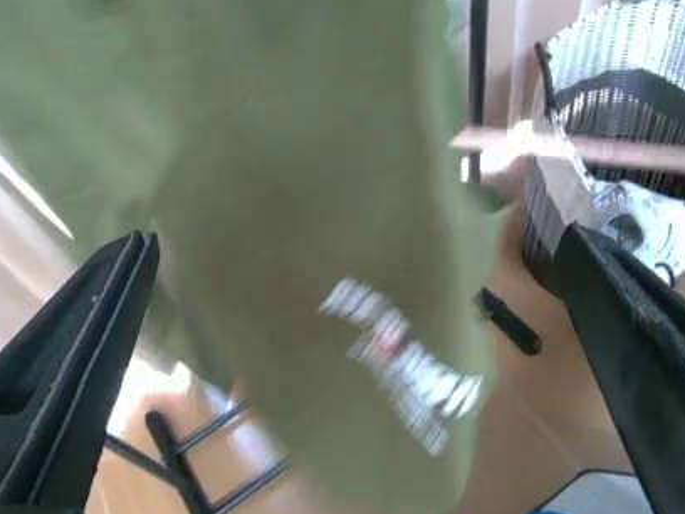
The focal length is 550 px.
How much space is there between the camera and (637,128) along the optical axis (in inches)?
46.89

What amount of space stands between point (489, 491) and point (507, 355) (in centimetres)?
26.8

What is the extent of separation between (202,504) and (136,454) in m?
0.250

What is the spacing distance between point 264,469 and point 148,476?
0.247m

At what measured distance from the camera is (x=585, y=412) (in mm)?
1050

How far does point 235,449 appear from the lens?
3.642 ft

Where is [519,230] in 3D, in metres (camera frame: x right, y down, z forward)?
(0.392, -0.060, 1.258)

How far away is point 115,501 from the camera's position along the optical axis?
108.9 centimetres

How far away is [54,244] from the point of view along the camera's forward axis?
84.8 cm

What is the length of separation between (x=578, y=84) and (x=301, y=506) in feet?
3.205

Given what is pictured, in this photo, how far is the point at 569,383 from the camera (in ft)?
3.547

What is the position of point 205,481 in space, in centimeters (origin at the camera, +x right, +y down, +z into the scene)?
(-27.7, 44.9, 108.5)

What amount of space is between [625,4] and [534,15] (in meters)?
0.168

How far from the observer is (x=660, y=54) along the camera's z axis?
107.1cm

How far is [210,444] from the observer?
1.124m

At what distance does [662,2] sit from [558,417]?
2.544ft

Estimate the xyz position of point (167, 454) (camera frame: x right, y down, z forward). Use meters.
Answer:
(-0.361, 0.403, 1.103)

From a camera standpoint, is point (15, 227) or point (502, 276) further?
point (502, 276)

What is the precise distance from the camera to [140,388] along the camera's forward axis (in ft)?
3.987
